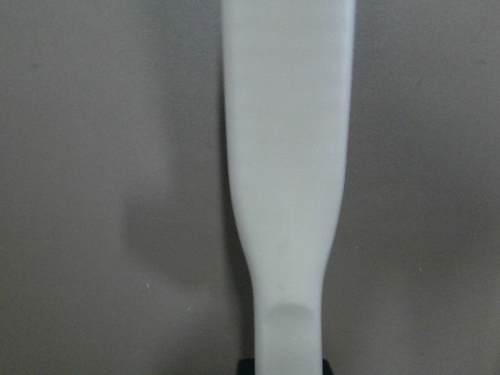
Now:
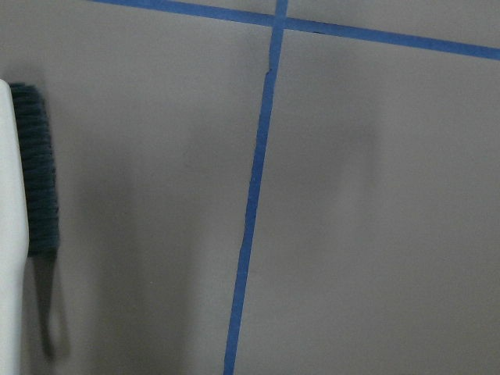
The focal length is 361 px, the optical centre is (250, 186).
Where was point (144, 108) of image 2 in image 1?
out of view
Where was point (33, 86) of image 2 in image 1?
out of view
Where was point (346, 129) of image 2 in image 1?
out of view
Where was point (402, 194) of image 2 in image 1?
out of view
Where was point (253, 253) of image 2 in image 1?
out of view
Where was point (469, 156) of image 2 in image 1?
out of view
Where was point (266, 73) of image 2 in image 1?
out of view
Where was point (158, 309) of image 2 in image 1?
[433, 313]
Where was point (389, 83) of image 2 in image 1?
out of view
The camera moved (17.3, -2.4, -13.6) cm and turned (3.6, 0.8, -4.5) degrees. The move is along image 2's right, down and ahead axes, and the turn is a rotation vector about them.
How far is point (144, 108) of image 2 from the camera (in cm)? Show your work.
Same point in image 1: out of view, so can't triangulate
Depth by eye ≈ 31.9 cm
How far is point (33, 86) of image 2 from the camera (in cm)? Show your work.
Same point in image 1: out of view, so can't triangulate
Depth by eye ≈ 31.6 cm
